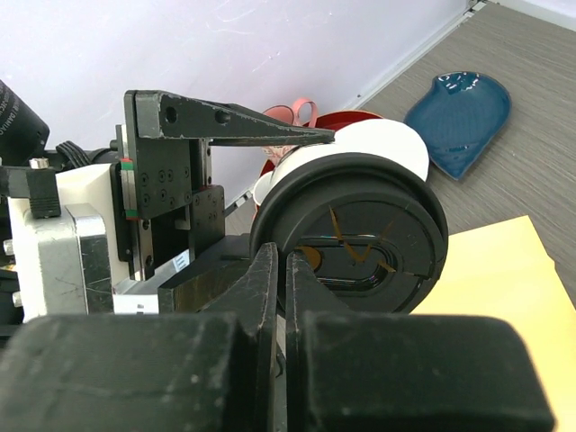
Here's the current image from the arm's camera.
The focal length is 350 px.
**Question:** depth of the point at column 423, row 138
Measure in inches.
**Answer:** 23.5

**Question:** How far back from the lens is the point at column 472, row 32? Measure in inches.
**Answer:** 26.3

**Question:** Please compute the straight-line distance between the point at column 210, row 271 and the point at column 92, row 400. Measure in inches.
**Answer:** 6.9

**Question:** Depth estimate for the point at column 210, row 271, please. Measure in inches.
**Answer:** 7.9

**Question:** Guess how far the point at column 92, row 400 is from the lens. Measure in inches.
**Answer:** 1.2

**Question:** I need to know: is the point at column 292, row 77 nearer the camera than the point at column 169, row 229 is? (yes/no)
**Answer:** no

